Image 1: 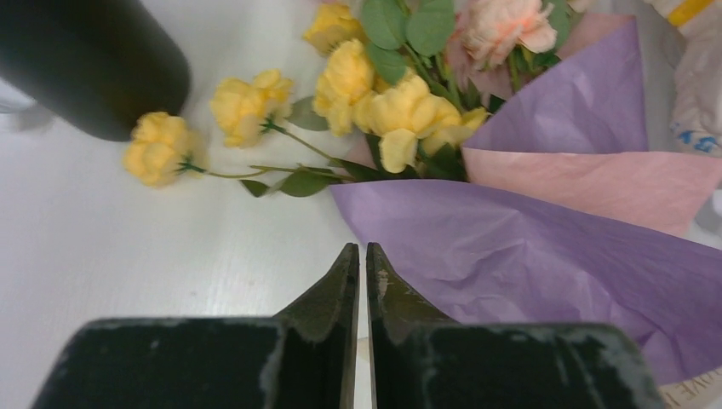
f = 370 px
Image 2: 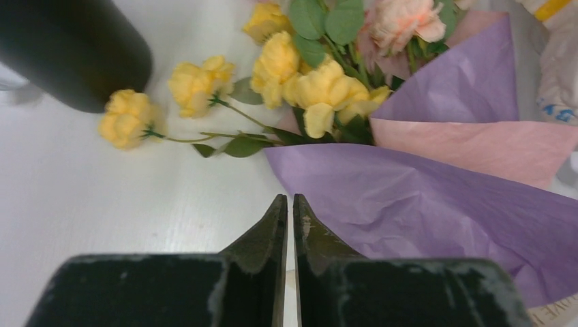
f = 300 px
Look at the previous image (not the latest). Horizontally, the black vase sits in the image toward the left.
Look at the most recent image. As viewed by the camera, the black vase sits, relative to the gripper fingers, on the left.
